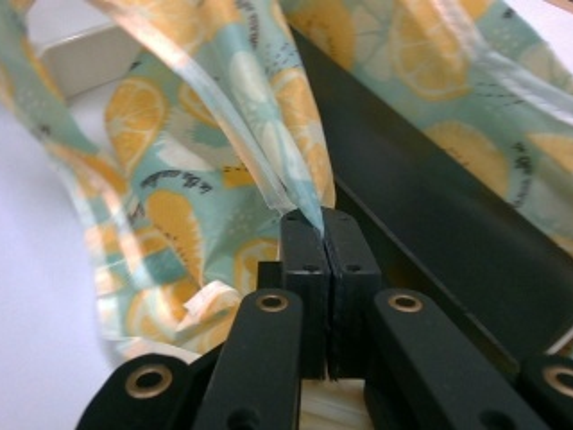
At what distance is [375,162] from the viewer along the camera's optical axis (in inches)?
5.84

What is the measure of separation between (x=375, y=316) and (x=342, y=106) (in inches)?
4.58

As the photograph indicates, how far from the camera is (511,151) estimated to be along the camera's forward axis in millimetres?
156

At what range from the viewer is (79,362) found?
0.479ft

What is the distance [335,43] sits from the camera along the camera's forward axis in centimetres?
18.9

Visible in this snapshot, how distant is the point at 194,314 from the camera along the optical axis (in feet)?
0.44

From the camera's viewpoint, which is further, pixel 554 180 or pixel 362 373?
pixel 554 180

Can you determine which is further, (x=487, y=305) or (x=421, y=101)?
(x=421, y=101)

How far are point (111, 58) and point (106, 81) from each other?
16 mm

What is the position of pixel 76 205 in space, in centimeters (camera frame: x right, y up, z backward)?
(-10.1, 0.5, -18.4)

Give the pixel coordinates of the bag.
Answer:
(468, 156)

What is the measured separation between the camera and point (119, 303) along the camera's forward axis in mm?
158

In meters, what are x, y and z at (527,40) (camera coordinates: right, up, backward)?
(0.095, 0.069, -0.154)

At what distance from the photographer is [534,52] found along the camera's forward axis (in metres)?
0.15

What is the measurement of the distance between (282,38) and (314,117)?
0.03m

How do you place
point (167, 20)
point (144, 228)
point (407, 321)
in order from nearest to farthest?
point (407, 321), point (167, 20), point (144, 228)

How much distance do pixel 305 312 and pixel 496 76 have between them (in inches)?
5.29

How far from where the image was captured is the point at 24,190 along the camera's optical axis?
0.622 feet
